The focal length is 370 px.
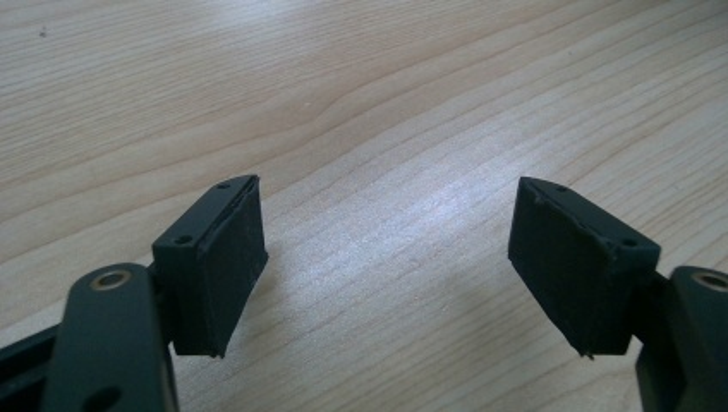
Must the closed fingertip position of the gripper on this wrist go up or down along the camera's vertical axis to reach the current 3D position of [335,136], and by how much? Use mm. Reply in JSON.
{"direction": "up", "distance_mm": 28}

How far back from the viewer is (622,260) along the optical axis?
6.3 centimetres

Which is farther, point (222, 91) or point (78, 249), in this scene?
point (222, 91)

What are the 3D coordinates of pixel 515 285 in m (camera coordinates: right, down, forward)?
(0.048, 0.025, 0.118)

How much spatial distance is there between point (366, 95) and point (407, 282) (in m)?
0.076

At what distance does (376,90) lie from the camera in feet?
0.488

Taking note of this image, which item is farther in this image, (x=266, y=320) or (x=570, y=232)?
(x=266, y=320)

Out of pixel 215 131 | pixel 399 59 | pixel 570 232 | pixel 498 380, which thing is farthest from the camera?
pixel 399 59

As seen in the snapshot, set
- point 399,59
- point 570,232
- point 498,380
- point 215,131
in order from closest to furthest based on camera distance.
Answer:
point 570,232
point 498,380
point 215,131
point 399,59

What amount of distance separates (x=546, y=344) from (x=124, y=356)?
10.8 centimetres

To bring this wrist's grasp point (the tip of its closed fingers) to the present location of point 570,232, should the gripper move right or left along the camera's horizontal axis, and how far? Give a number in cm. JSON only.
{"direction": "right", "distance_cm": 3.0}

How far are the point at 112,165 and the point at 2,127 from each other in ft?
0.141

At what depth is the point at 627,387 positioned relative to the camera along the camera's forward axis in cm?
10.7

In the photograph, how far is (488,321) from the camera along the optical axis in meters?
0.112

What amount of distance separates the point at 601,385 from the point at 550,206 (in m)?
0.066

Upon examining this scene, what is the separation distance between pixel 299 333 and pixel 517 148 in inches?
4.03

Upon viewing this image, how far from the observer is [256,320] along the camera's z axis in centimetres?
10.8

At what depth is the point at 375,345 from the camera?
107 mm

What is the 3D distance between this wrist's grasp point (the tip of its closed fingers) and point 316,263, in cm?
3.0

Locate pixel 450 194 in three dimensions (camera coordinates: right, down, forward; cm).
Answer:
(3.0, -0.4, 13.0)

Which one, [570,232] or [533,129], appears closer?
[570,232]

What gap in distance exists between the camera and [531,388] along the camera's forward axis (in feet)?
0.344

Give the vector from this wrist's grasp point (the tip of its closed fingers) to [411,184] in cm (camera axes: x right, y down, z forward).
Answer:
(0.7, -1.0, 1.9)

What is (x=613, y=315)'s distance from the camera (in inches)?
2.65

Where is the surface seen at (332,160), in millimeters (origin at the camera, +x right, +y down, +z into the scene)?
(-11, -16, 133)

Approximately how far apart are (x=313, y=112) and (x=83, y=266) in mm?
90

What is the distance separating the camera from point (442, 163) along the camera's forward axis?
136mm
